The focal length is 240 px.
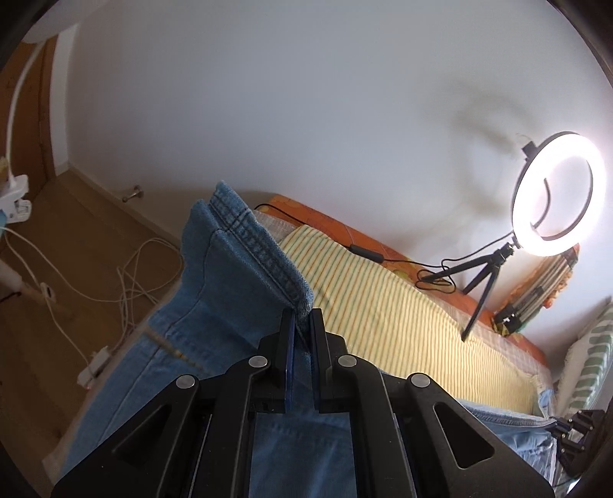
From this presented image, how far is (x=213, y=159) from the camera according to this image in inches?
18.88

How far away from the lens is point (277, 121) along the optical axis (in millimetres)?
392

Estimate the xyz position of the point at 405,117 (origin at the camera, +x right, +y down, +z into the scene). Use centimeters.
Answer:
(17.1, -22.4, 32.0)

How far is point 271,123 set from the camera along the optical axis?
39.7 cm

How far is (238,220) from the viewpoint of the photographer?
0.142m

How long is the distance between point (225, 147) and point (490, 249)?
2.024 feet

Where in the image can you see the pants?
(237, 276)

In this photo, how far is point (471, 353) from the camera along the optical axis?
1.094ft

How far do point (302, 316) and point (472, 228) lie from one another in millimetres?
440

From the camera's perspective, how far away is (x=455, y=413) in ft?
0.153

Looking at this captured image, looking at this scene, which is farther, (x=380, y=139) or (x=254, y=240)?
(x=380, y=139)

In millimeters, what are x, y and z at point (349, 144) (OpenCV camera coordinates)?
(82, -191, 381)

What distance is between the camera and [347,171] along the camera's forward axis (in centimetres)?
41.2

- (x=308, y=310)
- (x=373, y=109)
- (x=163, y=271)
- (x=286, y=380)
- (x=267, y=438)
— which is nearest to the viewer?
(x=286, y=380)

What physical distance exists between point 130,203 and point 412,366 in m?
0.919

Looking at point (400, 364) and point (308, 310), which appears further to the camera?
point (400, 364)

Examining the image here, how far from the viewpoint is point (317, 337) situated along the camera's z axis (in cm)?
9.5

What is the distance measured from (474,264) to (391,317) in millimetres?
211
